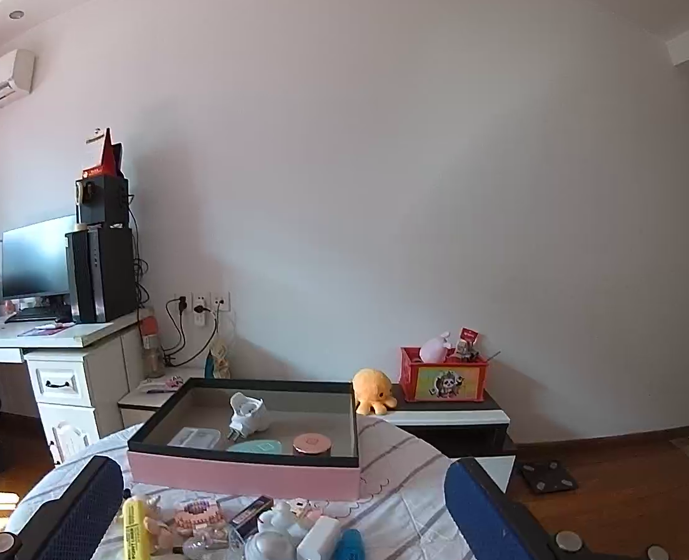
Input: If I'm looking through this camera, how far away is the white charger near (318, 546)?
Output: 0.26 metres.
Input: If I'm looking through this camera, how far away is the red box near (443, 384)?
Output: 1.40 metres.
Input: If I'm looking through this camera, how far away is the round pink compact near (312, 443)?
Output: 0.41 metres.
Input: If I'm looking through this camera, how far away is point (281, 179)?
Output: 1.54 metres.
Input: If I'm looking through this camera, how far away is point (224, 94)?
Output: 1.51 metres.
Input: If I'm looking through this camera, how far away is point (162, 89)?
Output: 1.49 metres.
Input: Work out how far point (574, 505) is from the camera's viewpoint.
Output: 1.22 metres.
